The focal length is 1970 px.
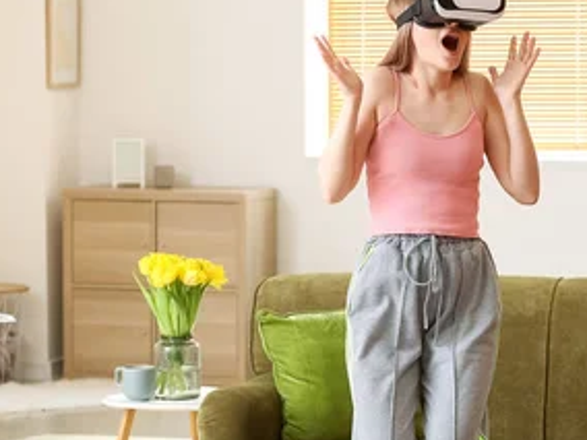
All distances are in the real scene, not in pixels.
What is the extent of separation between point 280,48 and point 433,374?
4.71 m

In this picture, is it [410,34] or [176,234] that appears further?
[176,234]

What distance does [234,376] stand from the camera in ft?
28.4

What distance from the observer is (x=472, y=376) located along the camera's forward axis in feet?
14.6

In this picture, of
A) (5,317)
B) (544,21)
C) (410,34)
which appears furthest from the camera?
(544,21)

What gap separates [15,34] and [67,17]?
27cm

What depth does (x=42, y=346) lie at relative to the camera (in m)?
8.98

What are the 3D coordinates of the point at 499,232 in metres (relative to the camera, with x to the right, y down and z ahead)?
(0.92, 0.05, 8.78)

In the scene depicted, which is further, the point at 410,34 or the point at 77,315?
the point at 77,315

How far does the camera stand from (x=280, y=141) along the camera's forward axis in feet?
29.7

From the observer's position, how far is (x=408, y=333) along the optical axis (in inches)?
175

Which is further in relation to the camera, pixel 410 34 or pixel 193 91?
pixel 193 91

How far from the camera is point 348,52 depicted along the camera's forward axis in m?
9.18

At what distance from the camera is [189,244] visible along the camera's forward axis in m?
8.76

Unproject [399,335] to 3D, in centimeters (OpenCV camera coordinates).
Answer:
(24, 26, 445)

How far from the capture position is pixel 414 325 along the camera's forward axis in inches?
175

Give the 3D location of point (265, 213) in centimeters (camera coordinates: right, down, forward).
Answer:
(-13, -3, 895)

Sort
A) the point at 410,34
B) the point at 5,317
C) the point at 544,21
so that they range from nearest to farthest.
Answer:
1. the point at 410,34
2. the point at 5,317
3. the point at 544,21

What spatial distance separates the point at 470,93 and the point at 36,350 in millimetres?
4761

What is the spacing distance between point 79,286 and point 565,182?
2219 millimetres

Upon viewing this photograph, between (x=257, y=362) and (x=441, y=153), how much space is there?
1247mm

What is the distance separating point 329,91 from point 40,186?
140 centimetres

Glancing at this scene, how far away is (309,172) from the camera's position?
9030 millimetres
